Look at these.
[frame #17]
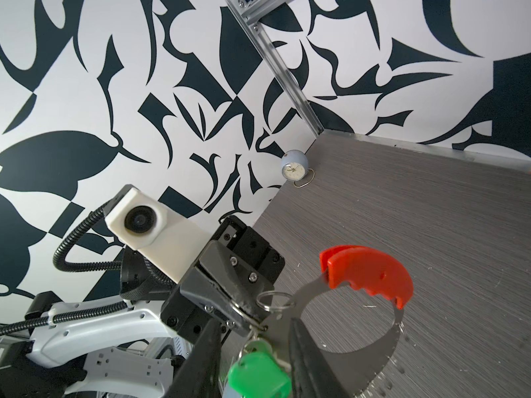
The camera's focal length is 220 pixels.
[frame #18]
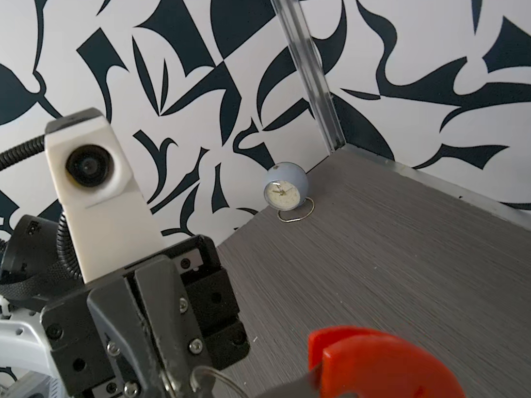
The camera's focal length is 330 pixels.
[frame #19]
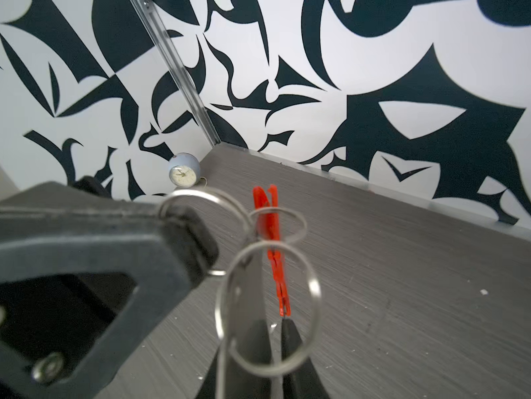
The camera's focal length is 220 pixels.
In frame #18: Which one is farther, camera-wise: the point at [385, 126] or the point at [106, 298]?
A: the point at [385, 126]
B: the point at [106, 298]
A: the point at [385, 126]
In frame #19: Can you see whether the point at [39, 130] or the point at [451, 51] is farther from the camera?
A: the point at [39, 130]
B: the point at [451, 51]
A: the point at [39, 130]
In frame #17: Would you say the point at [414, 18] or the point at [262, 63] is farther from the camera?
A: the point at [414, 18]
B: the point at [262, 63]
B: the point at [262, 63]
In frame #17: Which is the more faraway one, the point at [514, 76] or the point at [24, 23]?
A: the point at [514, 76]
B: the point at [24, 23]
B: the point at [24, 23]
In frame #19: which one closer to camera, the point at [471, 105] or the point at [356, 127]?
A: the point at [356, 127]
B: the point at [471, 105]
B: the point at [471, 105]
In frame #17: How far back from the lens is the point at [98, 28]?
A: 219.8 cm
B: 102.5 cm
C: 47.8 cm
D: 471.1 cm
C: 47.8 cm
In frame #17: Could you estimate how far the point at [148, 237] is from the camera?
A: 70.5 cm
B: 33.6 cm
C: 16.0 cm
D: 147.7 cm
C: 16.0 cm
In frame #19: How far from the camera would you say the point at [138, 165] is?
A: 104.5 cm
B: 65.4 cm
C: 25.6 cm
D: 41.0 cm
B: 65.4 cm
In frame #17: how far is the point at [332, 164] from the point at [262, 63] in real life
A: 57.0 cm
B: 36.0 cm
B: 36.0 cm
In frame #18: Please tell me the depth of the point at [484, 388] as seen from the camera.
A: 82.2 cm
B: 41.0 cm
B: 41.0 cm
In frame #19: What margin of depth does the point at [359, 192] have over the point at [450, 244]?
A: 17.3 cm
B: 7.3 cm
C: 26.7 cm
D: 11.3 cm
D: 11.3 cm
